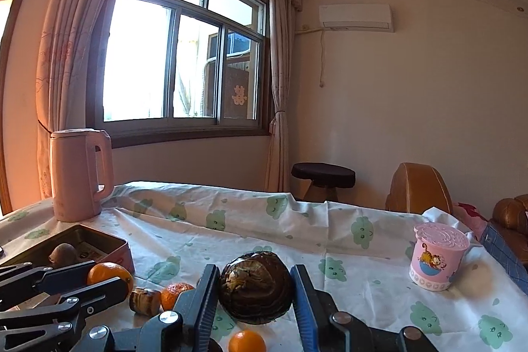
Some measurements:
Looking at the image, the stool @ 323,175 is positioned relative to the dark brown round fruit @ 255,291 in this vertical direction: up.
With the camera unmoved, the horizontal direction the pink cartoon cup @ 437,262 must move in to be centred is left.
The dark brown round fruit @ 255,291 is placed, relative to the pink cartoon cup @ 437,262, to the left in this shot.
